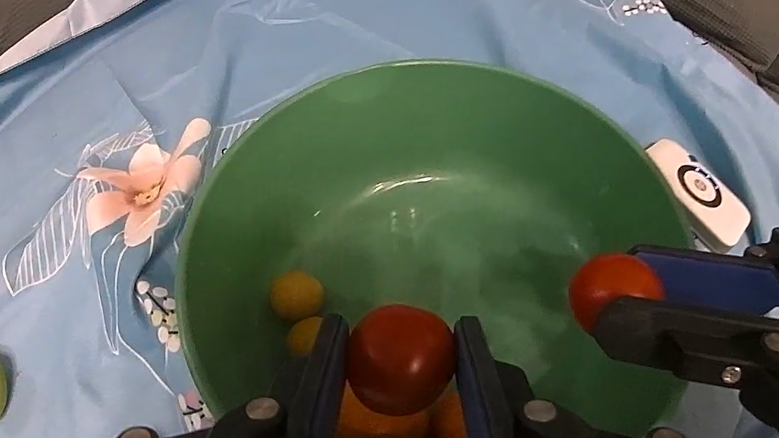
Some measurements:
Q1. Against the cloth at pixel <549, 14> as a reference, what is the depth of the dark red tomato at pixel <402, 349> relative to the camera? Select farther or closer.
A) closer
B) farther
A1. A)

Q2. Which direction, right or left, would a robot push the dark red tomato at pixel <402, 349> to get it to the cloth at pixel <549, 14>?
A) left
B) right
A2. B)

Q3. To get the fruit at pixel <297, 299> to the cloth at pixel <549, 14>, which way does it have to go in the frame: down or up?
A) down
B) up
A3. B)

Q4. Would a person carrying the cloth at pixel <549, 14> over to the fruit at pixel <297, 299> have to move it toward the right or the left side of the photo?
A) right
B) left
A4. B)

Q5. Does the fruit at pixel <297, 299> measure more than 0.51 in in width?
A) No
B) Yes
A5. B)

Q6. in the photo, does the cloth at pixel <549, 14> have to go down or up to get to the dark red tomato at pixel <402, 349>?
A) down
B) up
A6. A)

